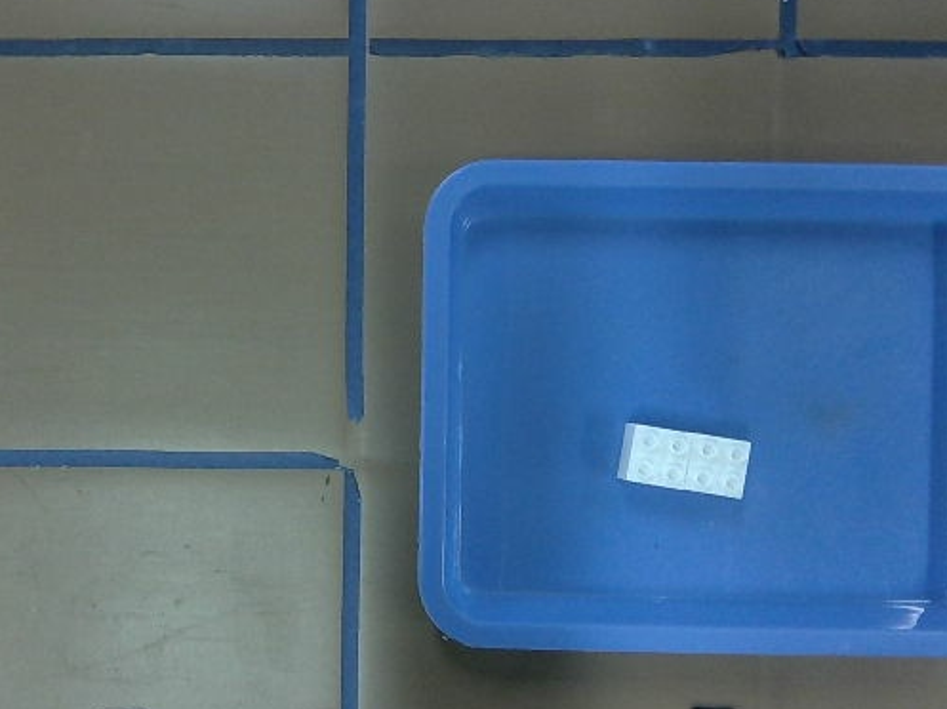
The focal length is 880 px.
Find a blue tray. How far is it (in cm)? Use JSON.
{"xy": [770, 303], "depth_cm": 50.5}
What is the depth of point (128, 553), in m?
0.517
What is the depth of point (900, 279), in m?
0.503
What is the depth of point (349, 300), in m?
0.512
